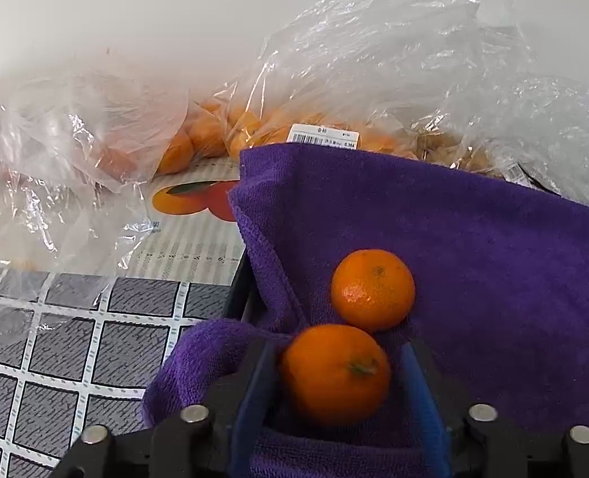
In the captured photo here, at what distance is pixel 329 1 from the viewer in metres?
0.25

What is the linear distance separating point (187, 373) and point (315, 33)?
11.18 inches

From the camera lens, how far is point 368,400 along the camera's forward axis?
107mm

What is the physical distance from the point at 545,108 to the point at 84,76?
1.444 ft

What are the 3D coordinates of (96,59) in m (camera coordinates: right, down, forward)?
(-0.231, -0.204, 0.311)

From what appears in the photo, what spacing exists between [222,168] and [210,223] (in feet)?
0.26

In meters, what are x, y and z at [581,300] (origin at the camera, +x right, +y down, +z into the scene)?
(0.201, 0.042, 0.181)

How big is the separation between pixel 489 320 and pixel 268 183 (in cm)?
14.9

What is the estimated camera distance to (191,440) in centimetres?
6.6

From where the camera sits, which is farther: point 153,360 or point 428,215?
point 428,215

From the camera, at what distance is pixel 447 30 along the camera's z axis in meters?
0.26

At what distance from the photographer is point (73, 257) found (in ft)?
0.57

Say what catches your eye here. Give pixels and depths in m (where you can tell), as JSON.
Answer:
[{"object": "checked tablecloth", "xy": [32, 374]}, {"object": "mandarin", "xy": [336, 374], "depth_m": 0.107}, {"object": "purple towel", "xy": [486, 261], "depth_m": 0.209}]

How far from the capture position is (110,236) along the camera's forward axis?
0.18 meters

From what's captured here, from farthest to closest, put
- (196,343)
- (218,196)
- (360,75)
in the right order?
(360,75) → (218,196) → (196,343)

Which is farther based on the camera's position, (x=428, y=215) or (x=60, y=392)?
(x=428, y=215)

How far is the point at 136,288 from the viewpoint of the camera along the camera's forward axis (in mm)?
172

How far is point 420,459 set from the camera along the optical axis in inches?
3.48
